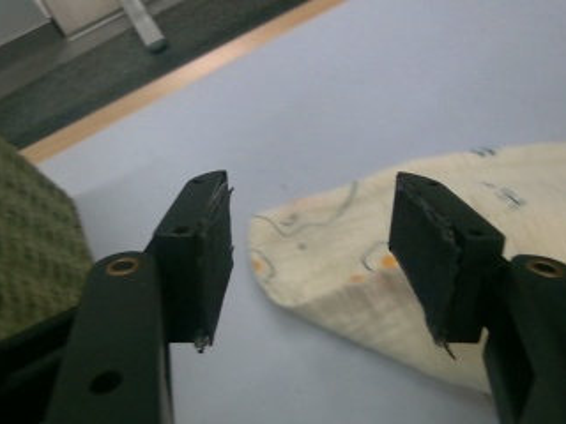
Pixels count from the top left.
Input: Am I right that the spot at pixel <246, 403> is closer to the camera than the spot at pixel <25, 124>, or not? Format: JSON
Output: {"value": true}
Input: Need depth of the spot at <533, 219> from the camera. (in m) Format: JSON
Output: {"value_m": 0.220}
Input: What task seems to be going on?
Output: Picking up or folding a cloth
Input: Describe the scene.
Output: A black two-fingered gripper is held open above a pale table with a wooden edge. A cream cloth with orange spots and dark squiggly marks lies on the table, and a green textured object is at the left. Beyond the table edge there is a dark floor and a metal leg.
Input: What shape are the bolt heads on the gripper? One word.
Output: Round
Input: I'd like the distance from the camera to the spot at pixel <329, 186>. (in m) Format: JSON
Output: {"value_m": 0.259}
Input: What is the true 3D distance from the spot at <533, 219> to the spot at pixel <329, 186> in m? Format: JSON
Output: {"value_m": 0.122}
